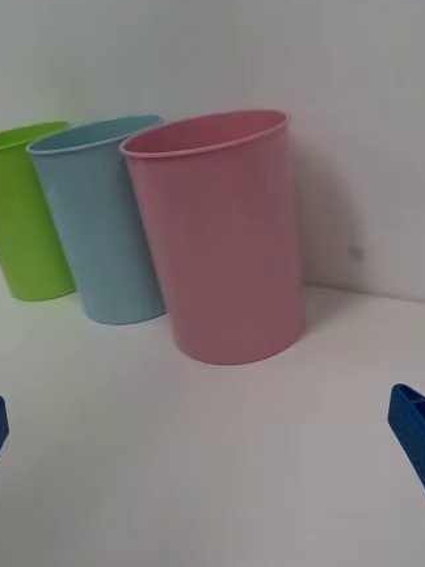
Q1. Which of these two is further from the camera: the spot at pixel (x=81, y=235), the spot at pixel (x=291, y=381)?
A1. spot at pixel (x=81, y=235)

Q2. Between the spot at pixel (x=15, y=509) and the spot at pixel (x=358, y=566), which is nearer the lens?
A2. spot at pixel (x=358, y=566)

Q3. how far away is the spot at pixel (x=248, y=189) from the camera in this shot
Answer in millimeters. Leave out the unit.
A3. 446

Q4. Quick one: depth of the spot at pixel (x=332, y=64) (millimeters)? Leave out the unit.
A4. 504

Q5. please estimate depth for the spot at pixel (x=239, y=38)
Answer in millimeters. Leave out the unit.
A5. 545

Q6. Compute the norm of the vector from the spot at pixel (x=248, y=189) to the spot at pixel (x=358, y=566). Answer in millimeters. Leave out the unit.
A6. 288

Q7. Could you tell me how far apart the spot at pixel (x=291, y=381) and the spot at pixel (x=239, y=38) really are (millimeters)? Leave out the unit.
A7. 362

